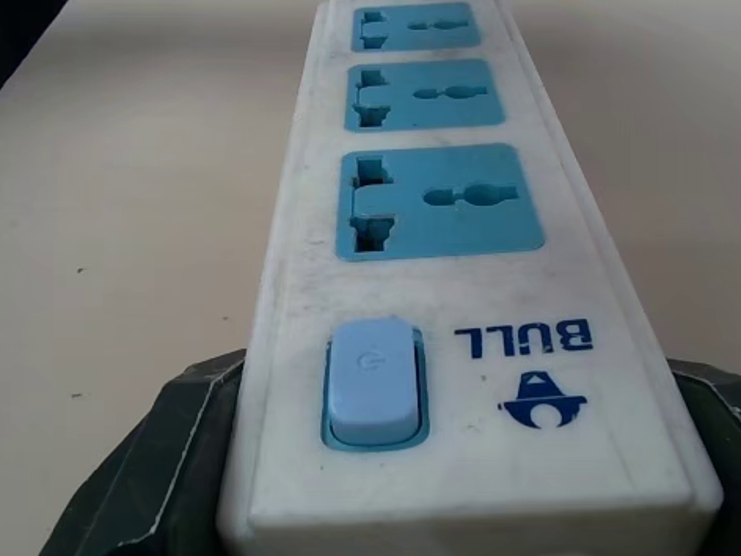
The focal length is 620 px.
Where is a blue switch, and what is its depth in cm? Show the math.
Pixel: (371, 402)
Opposite edges: (328, 386), (418, 382)
Apparent size = √((418 − 328)² + (386 − 382)²) = 90 px
Real size ≈ 1.0 cm
Distance = focal length × real size / apparent size = 620 × 1.0 / 90 = 6.9 cm
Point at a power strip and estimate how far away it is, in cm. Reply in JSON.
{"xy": [465, 438], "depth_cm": 6.8}
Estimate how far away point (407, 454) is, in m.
0.067
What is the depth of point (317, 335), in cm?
8.0
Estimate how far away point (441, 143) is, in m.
0.113
